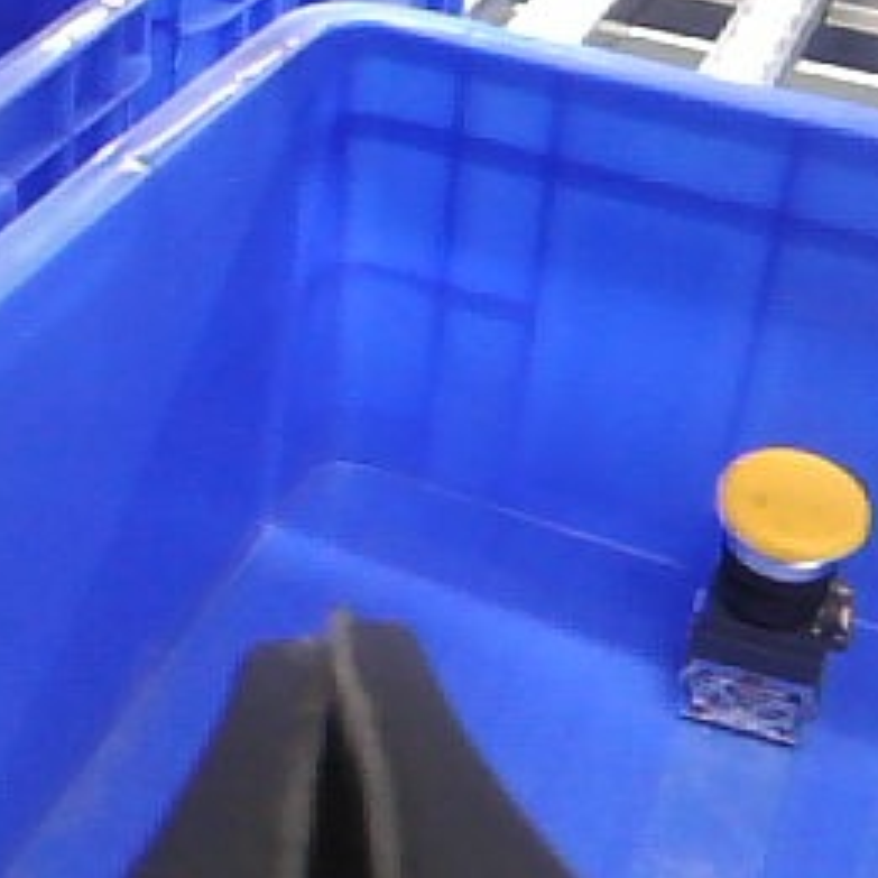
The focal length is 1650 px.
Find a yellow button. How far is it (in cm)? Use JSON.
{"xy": [792, 502], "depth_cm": 42.4}
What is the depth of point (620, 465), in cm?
50.5
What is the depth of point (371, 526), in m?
0.526
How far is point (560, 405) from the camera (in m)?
0.504
